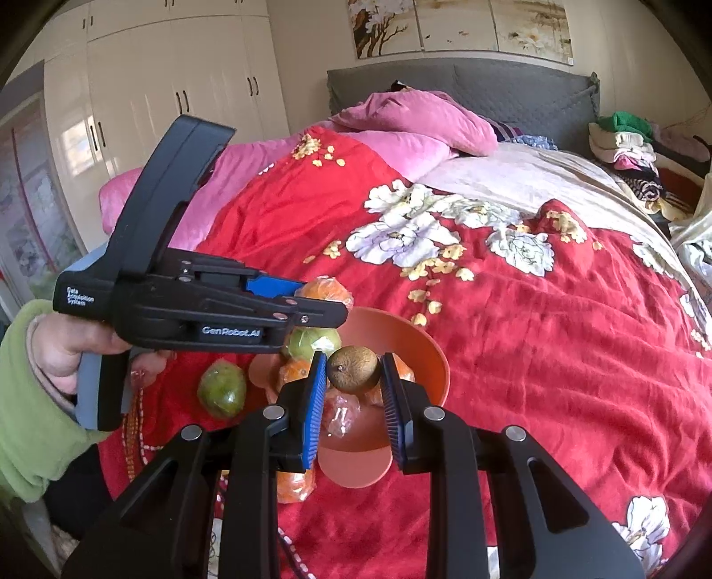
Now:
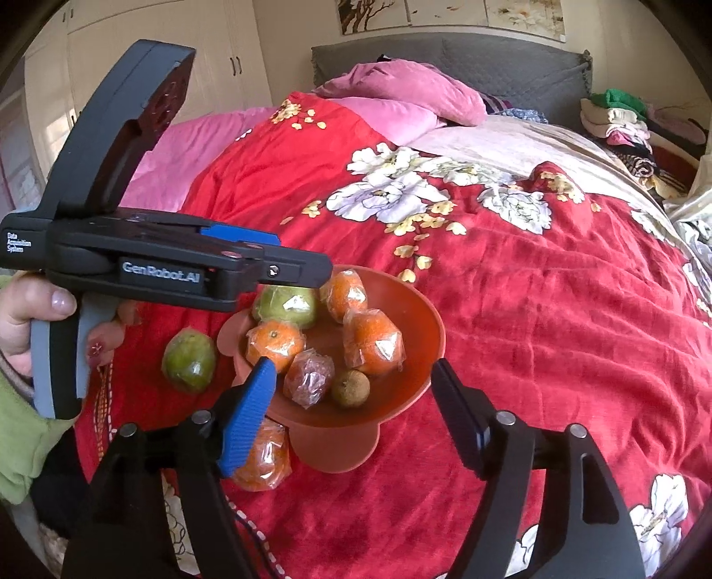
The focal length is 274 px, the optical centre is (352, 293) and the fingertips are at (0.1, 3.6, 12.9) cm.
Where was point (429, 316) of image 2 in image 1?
[437, 358]
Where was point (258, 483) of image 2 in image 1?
[290, 496]
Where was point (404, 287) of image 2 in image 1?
[416, 331]
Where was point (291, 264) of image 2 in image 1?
[319, 313]
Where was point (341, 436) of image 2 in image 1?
[361, 459]
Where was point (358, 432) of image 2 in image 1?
[374, 456]
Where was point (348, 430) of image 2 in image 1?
[367, 454]
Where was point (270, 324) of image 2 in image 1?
[299, 363]
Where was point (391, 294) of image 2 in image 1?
[404, 336]
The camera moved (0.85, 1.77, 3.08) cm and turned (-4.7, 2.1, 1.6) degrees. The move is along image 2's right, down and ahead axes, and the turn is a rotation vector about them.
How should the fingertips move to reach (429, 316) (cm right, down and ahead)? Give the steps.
Match in image 1: (437, 358)
Lens distortion: too large to triangulate
Depth ~ 17.4 cm
Right of the camera ~ 5.1 cm
Down from the camera ~ 1.5 cm
Offset = (right, down, depth) - fingertips = (5.1, 1.5, 17.4) - (0.1, 3.6, 12.9) = (5.0, -2.1, 4.5) cm
Between the fingers? no
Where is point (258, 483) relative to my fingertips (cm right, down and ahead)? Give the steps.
Match in image 1: (290, 496)
Lens distortion: too large to triangulate
Depth ~ 11.0 cm
Right of the camera ~ -4.8 cm
Down from the camera ~ 9.7 cm
Offset = (right, down, depth) - fingertips = (-4.8, 9.7, 11.0) - (0.1, 3.6, 12.9) = (-4.9, 6.1, -1.9) cm
Between the fingers? no
